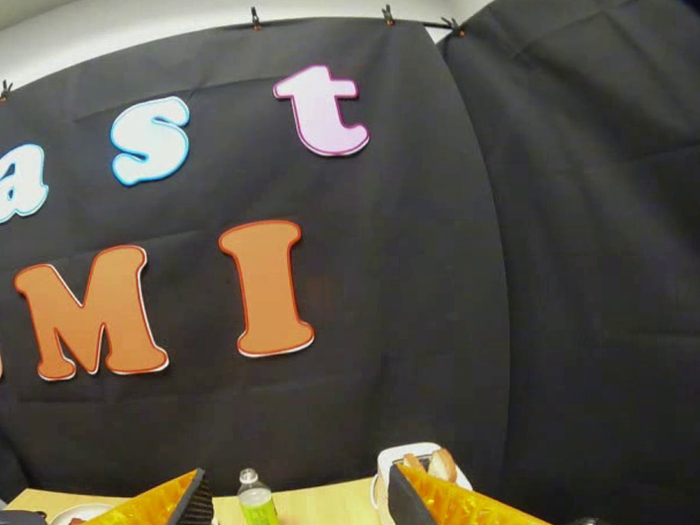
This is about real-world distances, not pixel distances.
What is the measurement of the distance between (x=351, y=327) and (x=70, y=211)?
2.312 feet

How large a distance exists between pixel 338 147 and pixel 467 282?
449 mm

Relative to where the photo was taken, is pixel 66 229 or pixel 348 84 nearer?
pixel 66 229

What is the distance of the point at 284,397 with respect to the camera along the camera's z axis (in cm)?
74.3

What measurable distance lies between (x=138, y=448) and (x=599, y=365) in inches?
41.46

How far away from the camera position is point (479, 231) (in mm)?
844

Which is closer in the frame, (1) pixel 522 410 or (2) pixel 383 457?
(2) pixel 383 457

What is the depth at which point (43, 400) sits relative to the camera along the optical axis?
61.9 centimetres

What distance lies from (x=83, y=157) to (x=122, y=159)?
0.367ft

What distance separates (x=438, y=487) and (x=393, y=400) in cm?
73.2

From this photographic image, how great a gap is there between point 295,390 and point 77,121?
909 mm

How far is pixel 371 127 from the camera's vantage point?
0.813 metres

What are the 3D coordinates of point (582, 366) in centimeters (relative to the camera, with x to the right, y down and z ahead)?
(50.0, 21.8, 63.5)

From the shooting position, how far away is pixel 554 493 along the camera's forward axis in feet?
2.030

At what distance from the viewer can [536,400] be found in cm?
73.8

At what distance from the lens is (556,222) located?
706mm

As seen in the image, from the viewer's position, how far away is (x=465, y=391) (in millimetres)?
823

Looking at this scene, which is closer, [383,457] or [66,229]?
[383,457]

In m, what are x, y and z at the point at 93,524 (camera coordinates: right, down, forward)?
(-0.075, 0.089, 0.064)

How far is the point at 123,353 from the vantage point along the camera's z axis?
66.8 cm

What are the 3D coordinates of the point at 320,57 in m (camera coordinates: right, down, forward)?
(-0.049, -0.592, 0.797)
